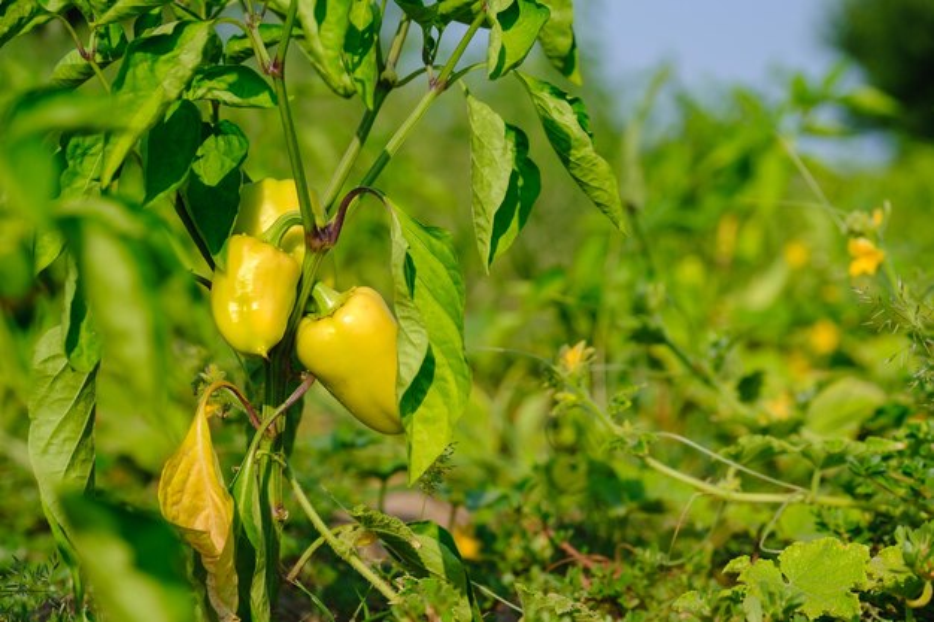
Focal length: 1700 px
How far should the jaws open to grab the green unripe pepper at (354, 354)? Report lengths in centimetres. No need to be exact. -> Approximately 6 centimetres
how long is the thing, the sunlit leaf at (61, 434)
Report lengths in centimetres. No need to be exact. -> Approximately 17 centimetres
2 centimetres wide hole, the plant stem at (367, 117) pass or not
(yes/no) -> Yes
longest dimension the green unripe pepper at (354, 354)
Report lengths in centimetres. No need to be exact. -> Approximately 10 centimetres
